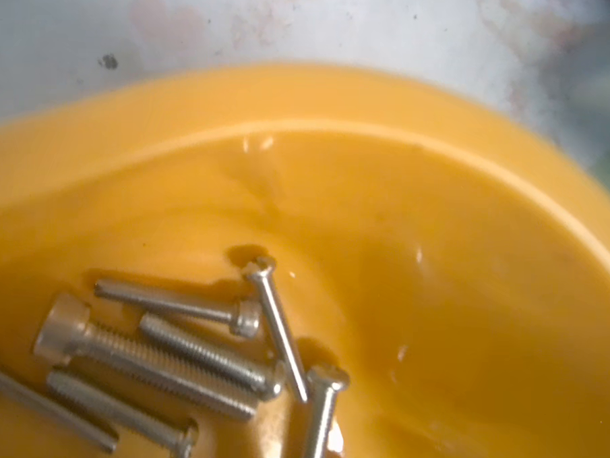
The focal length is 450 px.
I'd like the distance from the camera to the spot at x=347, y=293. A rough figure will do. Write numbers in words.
One hundred three millimetres

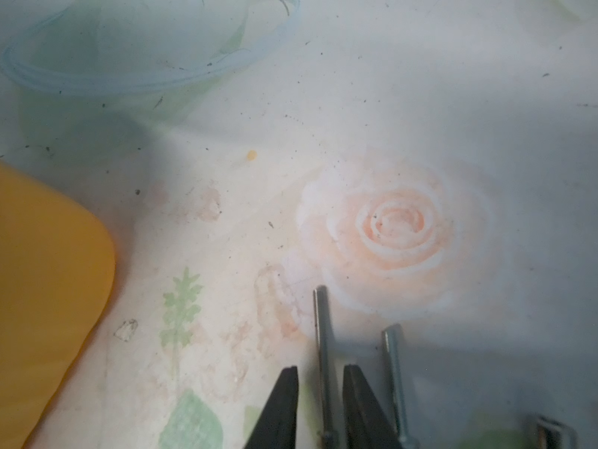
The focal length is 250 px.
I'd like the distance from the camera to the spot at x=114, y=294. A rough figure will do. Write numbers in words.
One hundred forty millimetres

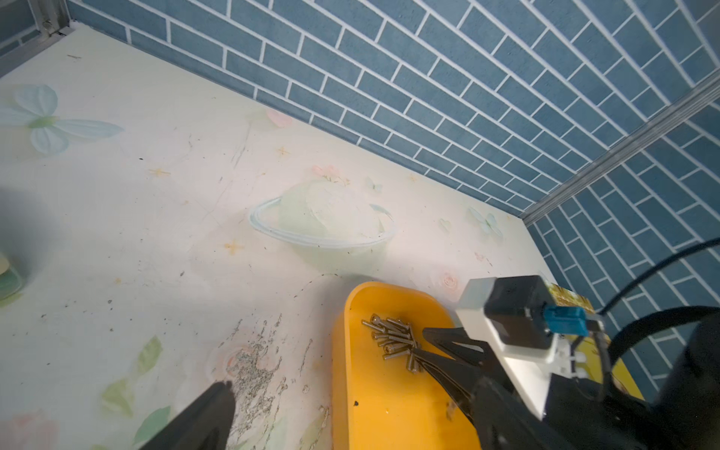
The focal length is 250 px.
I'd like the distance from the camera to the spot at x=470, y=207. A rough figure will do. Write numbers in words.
Six hundred eighty-five millimetres

